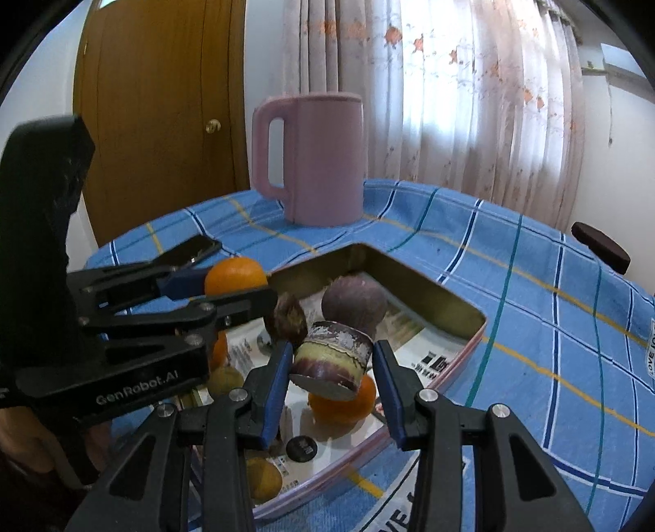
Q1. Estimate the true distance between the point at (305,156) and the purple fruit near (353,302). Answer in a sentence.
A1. Between the point at (305,156) and the purple fruit near (353,302), the distance is 26.3 cm.

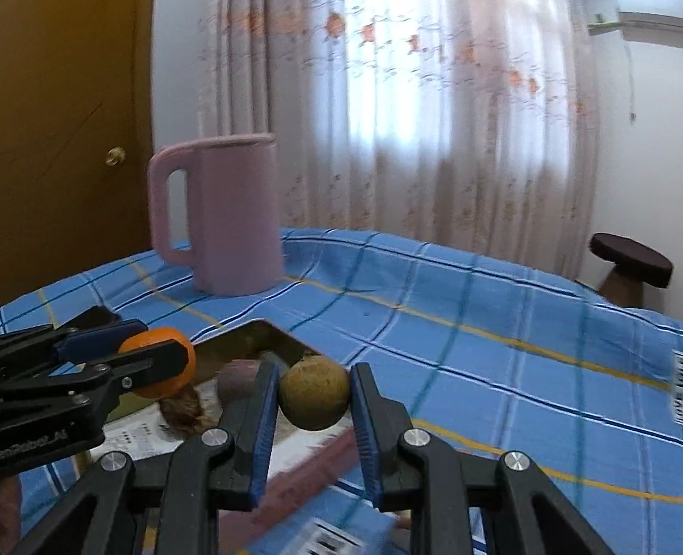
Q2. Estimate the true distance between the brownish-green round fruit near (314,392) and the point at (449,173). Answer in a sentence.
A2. Between the brownish-green round fruit near (314,392) and the point at (449,173), the distance is 140.4 cm.

